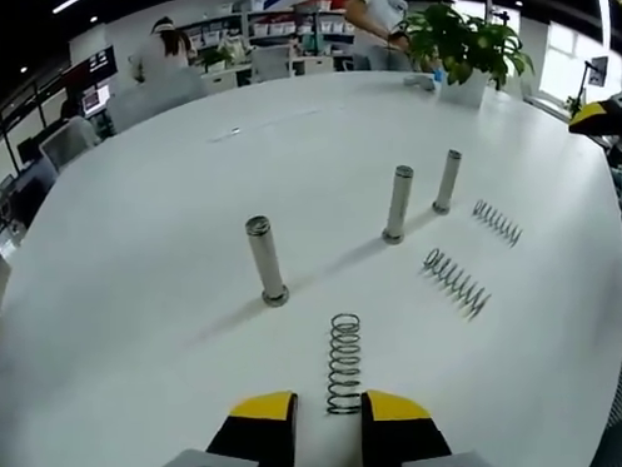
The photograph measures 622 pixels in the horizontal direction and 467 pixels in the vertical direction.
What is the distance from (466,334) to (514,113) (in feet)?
3.393

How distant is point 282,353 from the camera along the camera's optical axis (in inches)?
5.23

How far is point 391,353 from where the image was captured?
127 millimetres

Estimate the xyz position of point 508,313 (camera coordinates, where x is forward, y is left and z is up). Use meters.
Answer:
(0.135, -0.132, -0.049)

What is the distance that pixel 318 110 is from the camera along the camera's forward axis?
0.489m

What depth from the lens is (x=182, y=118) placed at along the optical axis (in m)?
0.620

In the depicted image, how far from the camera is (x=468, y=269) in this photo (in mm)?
167

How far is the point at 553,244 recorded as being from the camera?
18.1 centimetres

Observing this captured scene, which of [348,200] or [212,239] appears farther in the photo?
[348,200]

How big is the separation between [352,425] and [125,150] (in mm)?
673

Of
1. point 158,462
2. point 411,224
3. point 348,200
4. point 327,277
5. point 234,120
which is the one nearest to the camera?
point 158,462

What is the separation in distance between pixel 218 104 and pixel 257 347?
74.3cm

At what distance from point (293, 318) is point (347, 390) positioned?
53mm

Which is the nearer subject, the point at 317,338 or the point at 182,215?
the point at 317,338

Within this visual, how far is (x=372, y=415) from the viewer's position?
7.6cm

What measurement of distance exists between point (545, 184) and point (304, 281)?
381 millimetres

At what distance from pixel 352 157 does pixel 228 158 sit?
0.162m

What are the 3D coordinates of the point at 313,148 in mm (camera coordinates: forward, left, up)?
(334, -2, 111)

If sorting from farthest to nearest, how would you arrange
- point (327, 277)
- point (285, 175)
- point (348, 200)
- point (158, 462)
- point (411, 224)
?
1. point (285, 175)
2. point (348, 200)
3. point (411, 224)
4. point (327, 277)
5. point (158, 462)

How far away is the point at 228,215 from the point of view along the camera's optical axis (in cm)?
23.3

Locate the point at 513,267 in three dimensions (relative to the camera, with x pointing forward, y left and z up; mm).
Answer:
(165, -161, -21)

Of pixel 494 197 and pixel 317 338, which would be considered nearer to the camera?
pixel 317 338

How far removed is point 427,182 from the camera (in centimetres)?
25.9
